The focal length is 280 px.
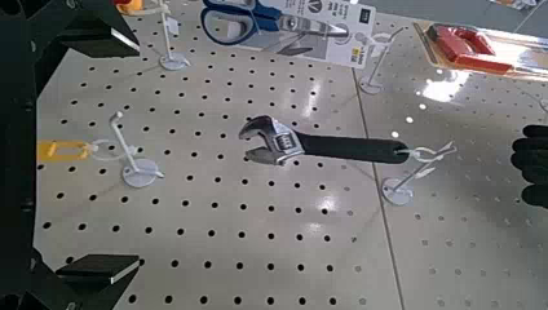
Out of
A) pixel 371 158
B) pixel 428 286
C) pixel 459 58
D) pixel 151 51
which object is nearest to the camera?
pixel 371 158

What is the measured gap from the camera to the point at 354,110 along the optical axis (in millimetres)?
387

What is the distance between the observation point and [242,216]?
0.922ft

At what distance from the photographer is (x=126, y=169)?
0.933 feet

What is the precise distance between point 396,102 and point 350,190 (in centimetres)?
17.5

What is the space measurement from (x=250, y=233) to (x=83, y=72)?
0.289 m

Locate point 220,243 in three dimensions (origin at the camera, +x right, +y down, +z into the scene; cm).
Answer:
(-5.2, 8.2, 26.4)

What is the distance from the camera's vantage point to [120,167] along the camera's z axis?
0.943 ft

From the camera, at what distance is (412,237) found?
30.0 cm

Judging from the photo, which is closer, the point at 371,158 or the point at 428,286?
the point at 371,158

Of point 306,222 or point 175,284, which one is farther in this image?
point 306,222

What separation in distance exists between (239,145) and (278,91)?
0.346 ft

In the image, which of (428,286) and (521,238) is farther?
(521,238)

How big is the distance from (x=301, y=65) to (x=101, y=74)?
0.270 meters

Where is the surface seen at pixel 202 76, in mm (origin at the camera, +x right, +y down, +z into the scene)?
(-98, -107, 374)

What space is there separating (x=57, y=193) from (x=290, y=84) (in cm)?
29.5

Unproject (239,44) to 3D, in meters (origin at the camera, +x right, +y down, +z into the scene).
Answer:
(-0.041, -0.130, 0.322)

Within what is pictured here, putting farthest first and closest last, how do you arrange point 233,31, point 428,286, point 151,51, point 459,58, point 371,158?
point 151,51
point 459,58
point 233,31
point 428,286
point 371,158

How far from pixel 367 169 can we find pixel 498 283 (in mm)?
174

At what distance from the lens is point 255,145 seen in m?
0.329

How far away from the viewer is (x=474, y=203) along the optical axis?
0.337m

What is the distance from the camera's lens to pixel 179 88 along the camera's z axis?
0.356 metres

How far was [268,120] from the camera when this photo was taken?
0.231 m
